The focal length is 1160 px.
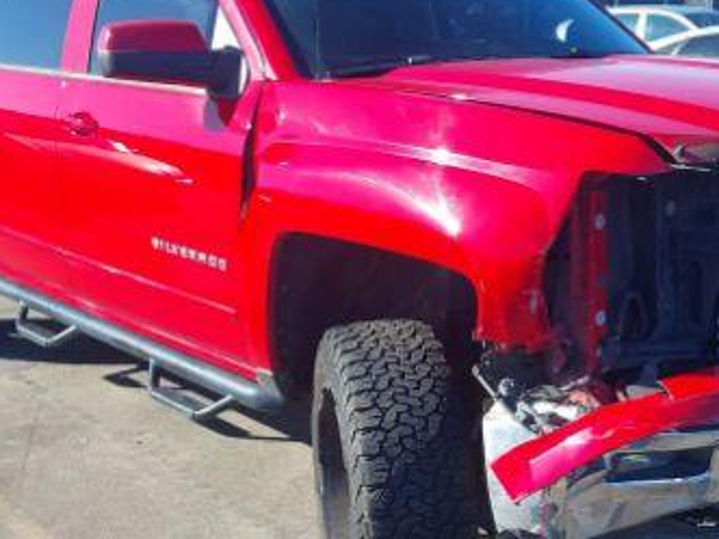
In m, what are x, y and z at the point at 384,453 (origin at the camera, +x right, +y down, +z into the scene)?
(0.06, 0.46, 2.91)

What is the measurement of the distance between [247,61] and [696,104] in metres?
1.47

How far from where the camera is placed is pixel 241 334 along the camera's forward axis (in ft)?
12.1

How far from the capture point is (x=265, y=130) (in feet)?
11.2

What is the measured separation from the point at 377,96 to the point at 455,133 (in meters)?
0.37

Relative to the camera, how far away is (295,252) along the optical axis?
3416 mm

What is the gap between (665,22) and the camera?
15.2 meters

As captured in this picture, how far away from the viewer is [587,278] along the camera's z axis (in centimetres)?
253

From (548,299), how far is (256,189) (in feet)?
3.67

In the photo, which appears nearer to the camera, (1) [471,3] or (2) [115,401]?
(1) [471,3]

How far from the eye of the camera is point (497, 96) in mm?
2920

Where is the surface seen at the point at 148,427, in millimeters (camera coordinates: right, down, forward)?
(-902, 677, 4981)

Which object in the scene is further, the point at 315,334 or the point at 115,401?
the point at 115,401

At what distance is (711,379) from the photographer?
8.24 feet

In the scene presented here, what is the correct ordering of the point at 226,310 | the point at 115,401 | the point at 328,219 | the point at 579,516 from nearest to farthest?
the point at 579,516 < the point at 328,219 < the point at 226,310 < the point at 115,401

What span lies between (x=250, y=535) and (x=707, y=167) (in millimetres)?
2204

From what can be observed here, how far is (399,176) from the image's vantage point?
2.84 metres

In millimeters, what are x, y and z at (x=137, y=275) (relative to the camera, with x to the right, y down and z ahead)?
(-786, 24, 4146)

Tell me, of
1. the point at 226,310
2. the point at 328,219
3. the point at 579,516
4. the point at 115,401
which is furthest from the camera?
the point at 115,401

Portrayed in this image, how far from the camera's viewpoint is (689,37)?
11405mm

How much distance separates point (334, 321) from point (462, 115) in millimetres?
1069

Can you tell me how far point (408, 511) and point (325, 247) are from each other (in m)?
0.87

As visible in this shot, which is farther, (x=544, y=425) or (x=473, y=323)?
(x=473, y=323)
